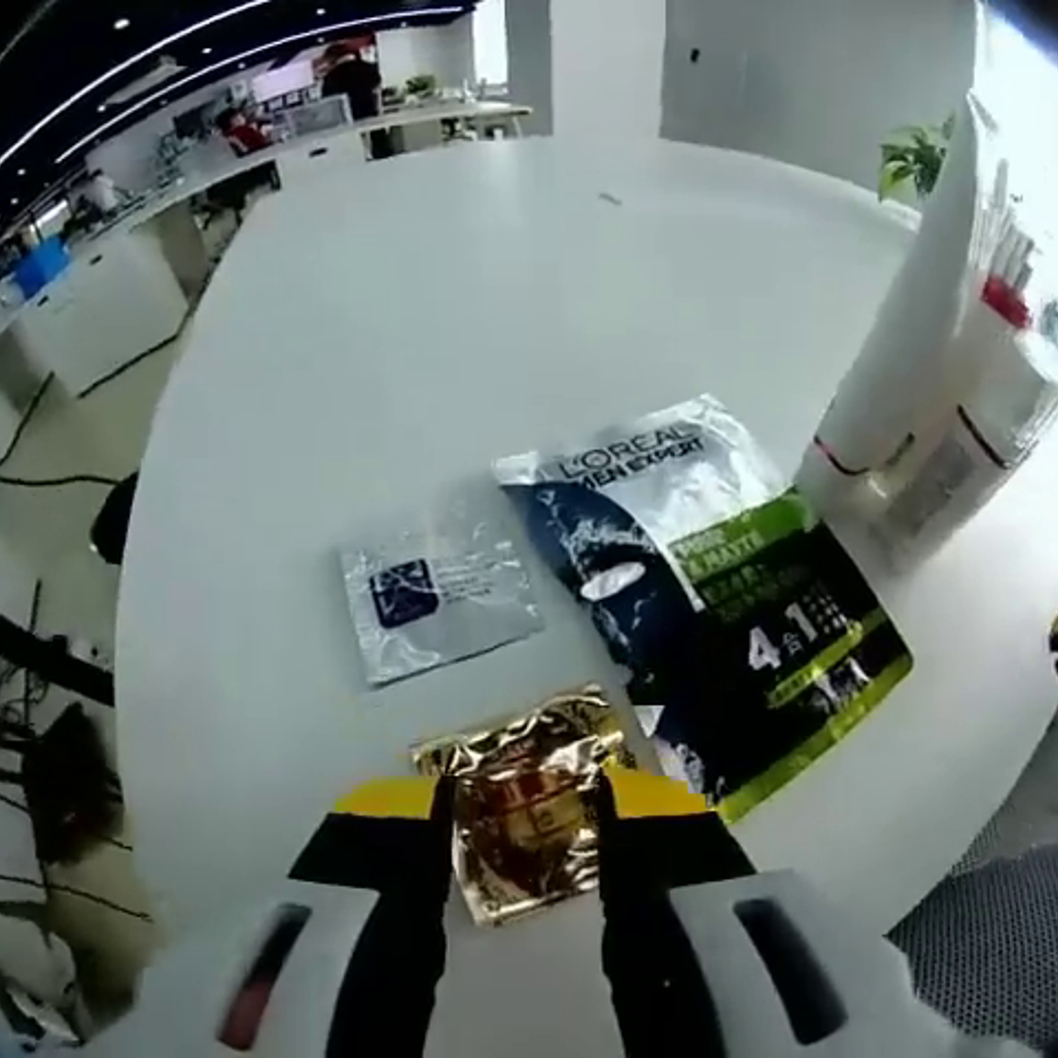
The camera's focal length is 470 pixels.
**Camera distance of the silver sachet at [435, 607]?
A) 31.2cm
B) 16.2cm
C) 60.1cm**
B

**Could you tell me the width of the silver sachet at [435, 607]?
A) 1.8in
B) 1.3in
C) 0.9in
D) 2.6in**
D

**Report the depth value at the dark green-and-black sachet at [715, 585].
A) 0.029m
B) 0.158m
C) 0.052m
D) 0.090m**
B

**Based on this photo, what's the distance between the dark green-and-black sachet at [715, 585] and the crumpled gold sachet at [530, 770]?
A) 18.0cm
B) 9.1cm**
B

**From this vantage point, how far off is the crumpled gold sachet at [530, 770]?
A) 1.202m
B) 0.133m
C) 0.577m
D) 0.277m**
B

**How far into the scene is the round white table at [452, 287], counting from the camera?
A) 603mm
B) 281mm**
B

